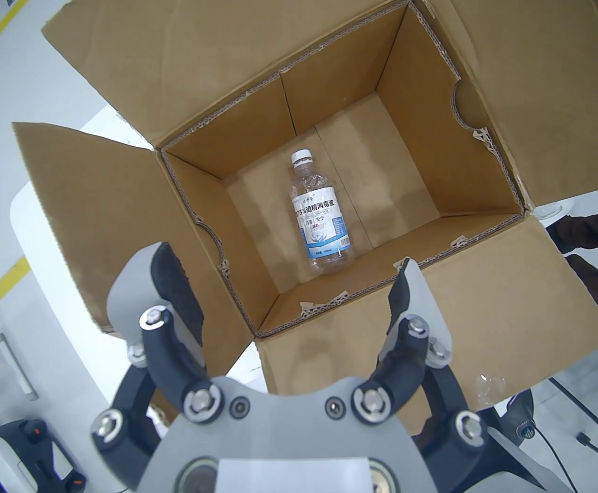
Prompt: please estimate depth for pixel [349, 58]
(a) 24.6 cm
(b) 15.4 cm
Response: (a)

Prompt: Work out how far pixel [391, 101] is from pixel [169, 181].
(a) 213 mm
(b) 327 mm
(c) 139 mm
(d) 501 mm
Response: (b)

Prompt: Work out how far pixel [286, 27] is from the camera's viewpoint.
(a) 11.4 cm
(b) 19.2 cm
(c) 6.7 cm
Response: (b)

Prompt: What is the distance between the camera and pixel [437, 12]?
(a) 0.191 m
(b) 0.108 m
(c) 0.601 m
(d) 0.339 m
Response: (a)

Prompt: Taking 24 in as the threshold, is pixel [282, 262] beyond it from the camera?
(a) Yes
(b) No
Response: (b)

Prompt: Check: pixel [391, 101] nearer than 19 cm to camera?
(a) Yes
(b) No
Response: (b)

